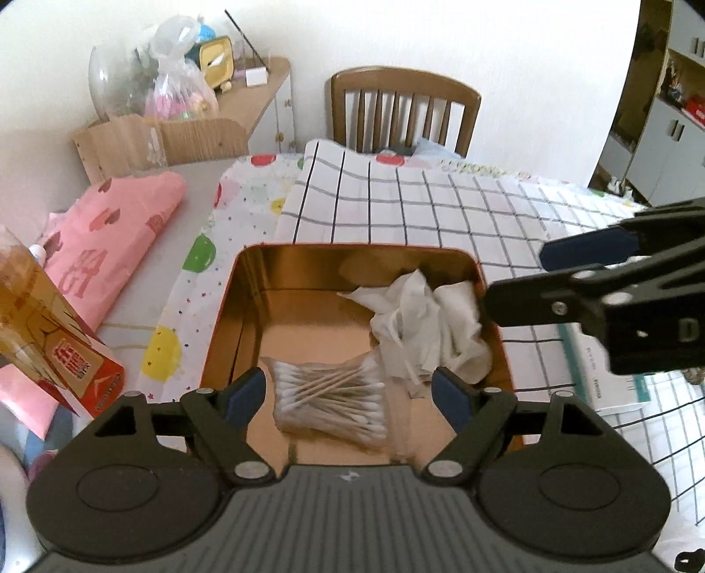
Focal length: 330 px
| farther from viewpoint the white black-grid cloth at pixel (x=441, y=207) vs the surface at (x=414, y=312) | the white black-grid cloth at pixel (x=441, y=207) |
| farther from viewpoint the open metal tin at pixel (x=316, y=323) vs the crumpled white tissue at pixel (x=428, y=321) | the open metal tin |
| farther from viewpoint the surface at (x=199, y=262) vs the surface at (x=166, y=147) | the surface at (x=166, y=147) |
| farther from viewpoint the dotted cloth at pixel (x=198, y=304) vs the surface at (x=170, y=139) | the surface at (x=170, y=139) |
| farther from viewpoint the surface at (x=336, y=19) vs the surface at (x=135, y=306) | the surface at (x=336, y=19) |
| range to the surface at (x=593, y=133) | 97.8 centimetres |
